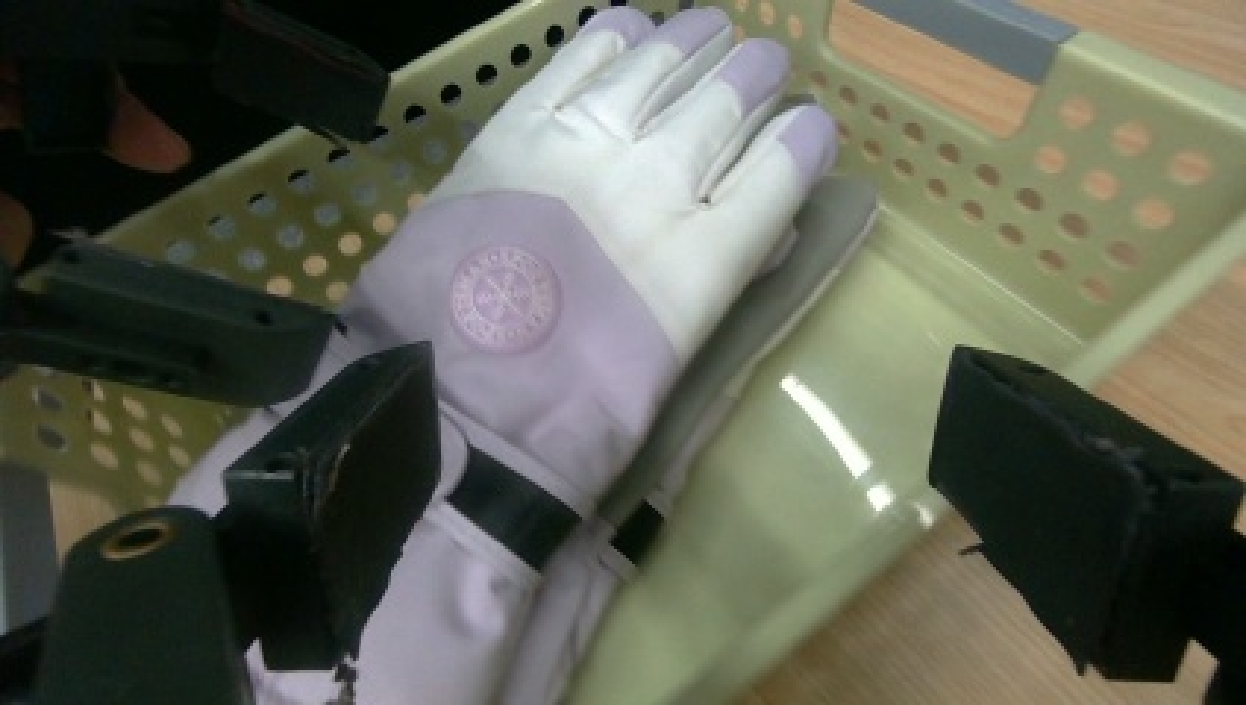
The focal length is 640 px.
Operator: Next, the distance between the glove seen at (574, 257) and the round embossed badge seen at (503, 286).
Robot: 2.1 centimetres
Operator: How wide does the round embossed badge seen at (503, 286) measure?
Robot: 2.9 centimetres
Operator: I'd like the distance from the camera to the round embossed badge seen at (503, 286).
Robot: 17.3 centimetres
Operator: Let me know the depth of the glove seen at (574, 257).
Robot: 17.8 centimetres
